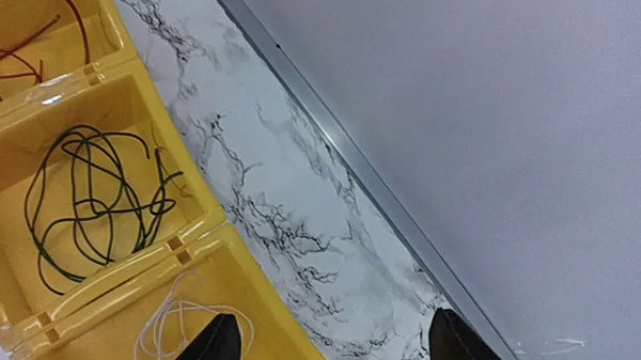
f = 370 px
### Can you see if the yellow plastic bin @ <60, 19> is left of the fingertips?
yes

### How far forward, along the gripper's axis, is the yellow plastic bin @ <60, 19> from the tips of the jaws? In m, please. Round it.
around 0.21m

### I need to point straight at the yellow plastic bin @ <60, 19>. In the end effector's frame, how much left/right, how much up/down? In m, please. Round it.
0.24m left, 0.08m up

